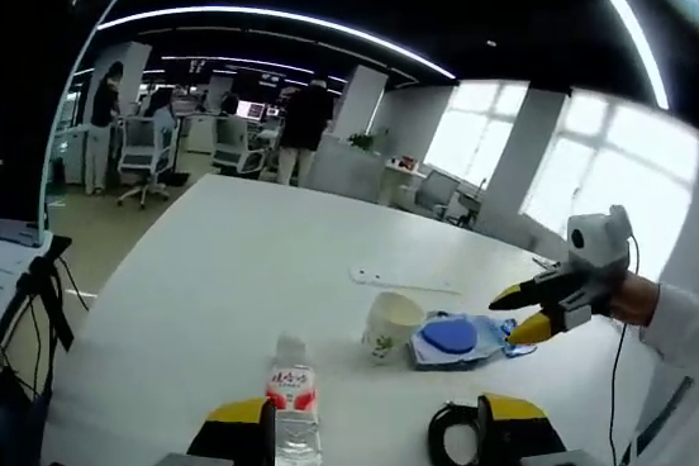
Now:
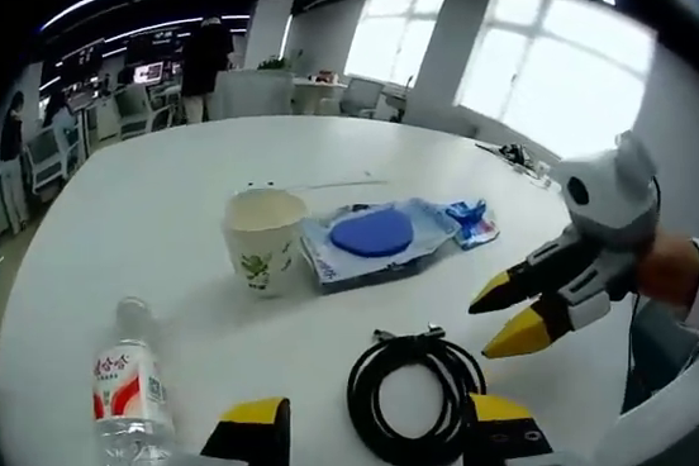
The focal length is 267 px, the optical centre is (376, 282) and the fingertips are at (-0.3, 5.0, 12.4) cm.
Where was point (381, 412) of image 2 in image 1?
[444, 447]
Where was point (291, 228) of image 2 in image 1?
[414, 327]
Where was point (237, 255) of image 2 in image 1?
[376, 333]
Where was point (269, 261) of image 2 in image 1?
[395, 343]
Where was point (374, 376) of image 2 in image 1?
[442, 425]
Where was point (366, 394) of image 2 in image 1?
[438, 435]
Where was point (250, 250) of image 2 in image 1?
[388, 333]
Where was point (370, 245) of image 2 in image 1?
[448, 343]
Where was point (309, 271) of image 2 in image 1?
[409, 353]
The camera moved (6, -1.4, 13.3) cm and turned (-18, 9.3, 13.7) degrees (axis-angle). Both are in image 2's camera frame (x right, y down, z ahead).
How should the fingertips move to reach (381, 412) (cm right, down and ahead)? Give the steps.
In image 1: (444, 447)
Lens distortion: too large to triangulate
Estimated depth ≈ 17.6 cm
Right of the camera ≈ 0.3 cm
Down from the camera ≈ 9.3 cm
From the fingertips = (right, down, depth) − fingertips = (0.3, 9.3, 17.6) − (-0.3, 5.0, 12.4) = (0.6, 4.3, 5.2) cm
Would the fingertips close on that exact spot? no
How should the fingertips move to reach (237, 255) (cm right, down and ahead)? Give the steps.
In image 1: (376, 333)
Lens distortion: too large to triangulate
Estimated depth ≈ 18.9 cm
Right of the camera ≈ -10.9 cm
Down from the camera ≈ -2.1 cm
From the fingertips = (right, down, depth) − fingertips = (-10.9, -2.1, 18.9) − (-0.3, 5.0, 12.4) = (-10.6, -7.1, 6.5) cm
Would the fingertips close on that exact spot? no
